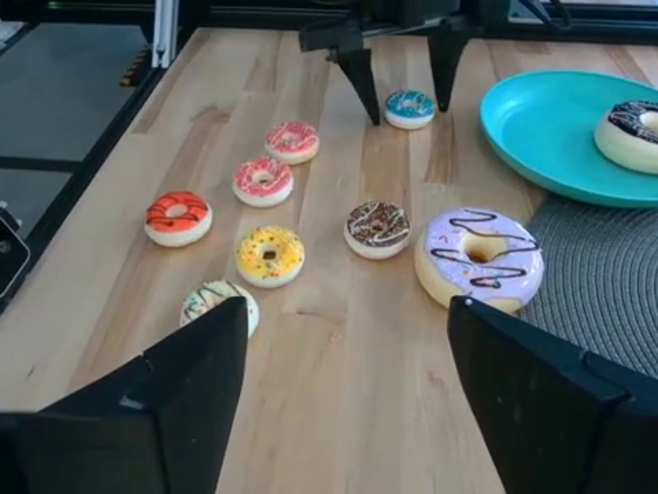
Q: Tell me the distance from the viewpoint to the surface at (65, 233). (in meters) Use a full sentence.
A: The surface at (65, 233) is at a depth of 0.339 m.
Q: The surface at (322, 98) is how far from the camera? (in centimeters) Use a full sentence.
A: Looking through the camera, the surface at (322, 98) is about 46.9 cm away.
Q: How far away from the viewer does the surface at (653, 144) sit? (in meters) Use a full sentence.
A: The surface at (653, 144) is at a depth of 0.364 m.
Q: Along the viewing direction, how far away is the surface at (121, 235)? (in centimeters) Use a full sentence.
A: The surface at (121, 235) sits 33.9 cm from the camera.
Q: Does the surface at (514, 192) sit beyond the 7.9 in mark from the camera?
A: yes
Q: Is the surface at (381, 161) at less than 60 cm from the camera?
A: yes
